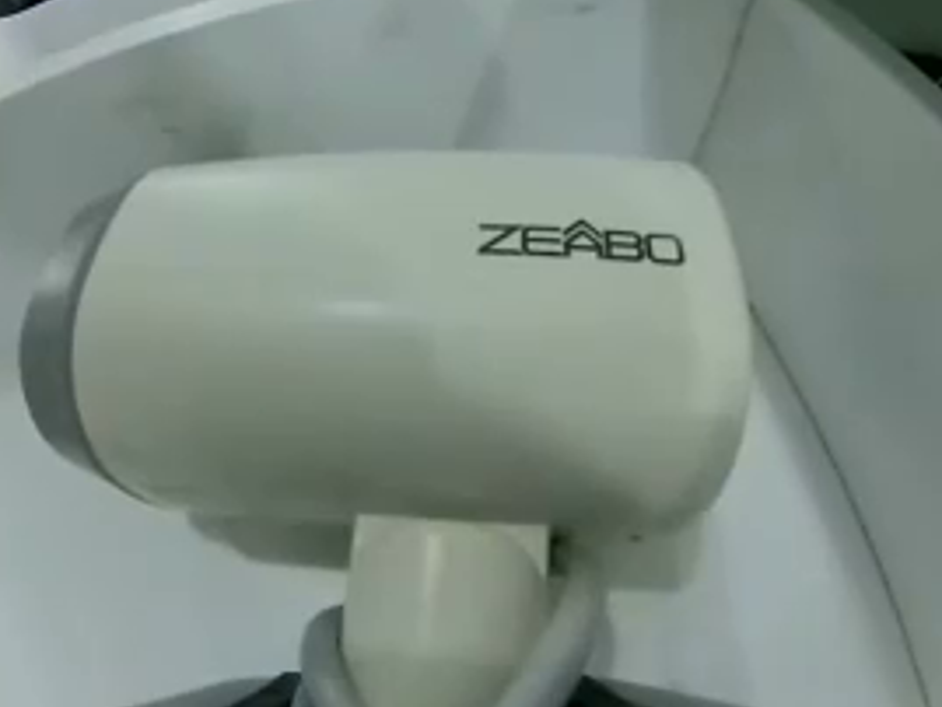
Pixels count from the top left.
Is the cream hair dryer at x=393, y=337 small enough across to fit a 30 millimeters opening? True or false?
False.
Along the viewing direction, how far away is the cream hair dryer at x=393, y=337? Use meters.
Maybe 0.082 meters.
